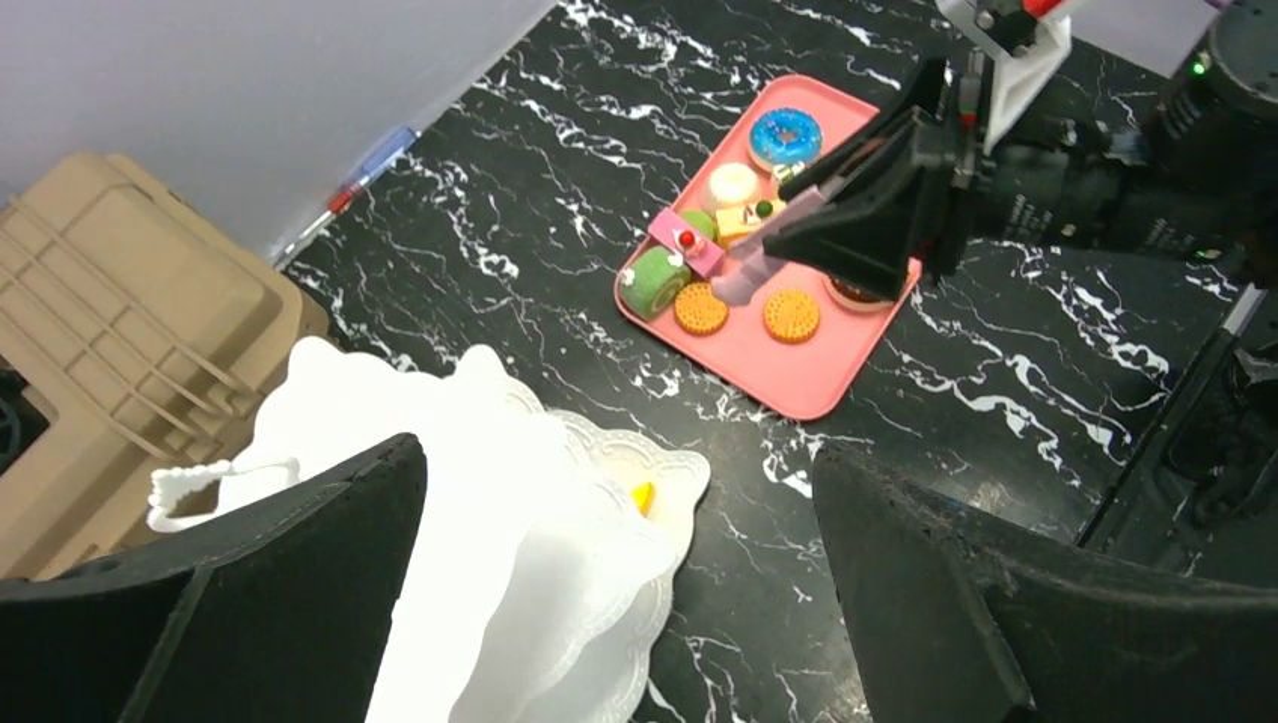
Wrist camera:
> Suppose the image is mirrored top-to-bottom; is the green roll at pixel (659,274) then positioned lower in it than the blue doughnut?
no
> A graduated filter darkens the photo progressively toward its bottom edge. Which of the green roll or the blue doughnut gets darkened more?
the green roll
